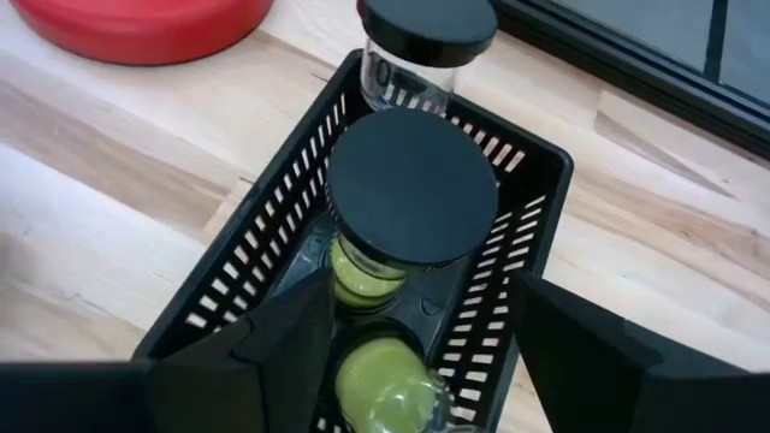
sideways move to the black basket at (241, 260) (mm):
65 left
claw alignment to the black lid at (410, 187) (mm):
4 left, then 28 up
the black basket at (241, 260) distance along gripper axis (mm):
36
